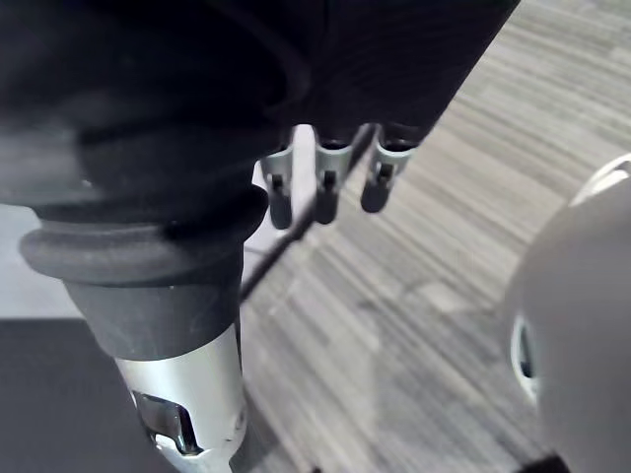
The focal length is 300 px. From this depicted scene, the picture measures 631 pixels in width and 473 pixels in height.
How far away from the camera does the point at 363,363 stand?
60.7cm

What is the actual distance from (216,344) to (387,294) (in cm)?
56.6

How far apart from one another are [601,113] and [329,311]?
0.588 metres

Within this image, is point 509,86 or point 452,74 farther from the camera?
point 509,86

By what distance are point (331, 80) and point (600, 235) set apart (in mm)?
213

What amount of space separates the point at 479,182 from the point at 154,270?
24.15 inches

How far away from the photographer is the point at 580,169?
476 millimetres

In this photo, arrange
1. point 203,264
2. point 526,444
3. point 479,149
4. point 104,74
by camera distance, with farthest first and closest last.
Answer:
1. point 479,149
2. point 526,444
3. point 203,264
4. point 104,74

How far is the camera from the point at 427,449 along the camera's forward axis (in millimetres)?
528

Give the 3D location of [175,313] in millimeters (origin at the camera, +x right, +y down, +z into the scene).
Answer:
(-28, 14, 63)

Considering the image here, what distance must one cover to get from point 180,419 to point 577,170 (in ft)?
2.096

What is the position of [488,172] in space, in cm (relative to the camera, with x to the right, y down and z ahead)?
(32.9, -13.9, 54.2)

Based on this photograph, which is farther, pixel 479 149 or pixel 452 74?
pixel 479 149

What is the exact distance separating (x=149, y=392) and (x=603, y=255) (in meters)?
0.241

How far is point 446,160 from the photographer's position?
583mm

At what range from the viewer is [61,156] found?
0.141 ft

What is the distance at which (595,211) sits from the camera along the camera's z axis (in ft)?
0.633

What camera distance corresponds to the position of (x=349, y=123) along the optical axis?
8.0cm

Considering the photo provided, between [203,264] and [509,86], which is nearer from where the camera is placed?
[203,264]

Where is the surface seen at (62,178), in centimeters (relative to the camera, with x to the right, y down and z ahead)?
(-3.7, -1.1, 4.5)

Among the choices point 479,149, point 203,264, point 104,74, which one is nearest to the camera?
point 104,74

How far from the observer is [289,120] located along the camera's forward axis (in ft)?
0.220

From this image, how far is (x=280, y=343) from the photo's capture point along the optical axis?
2.337ft
